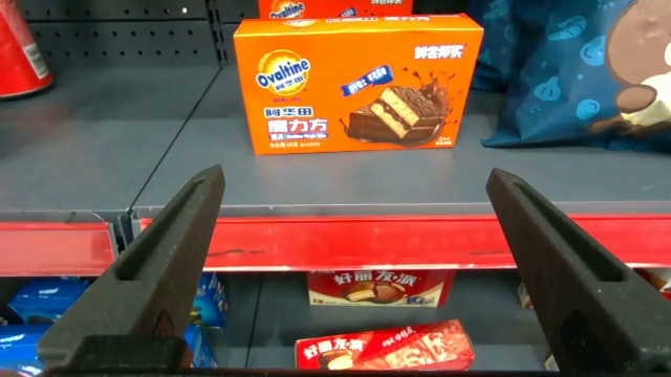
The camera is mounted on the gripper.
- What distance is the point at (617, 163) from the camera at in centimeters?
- 28.3 centimeters
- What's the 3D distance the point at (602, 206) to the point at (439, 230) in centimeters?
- 11.9 centimeters
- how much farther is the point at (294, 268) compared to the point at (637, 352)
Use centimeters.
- 19.8 centimeters
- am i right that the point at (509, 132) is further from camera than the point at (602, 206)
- yes
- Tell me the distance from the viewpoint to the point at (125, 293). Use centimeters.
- 7.1 centimeters
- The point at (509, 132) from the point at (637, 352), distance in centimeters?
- 27.3 centimeters
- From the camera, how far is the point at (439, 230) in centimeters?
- 25.0 centimeters
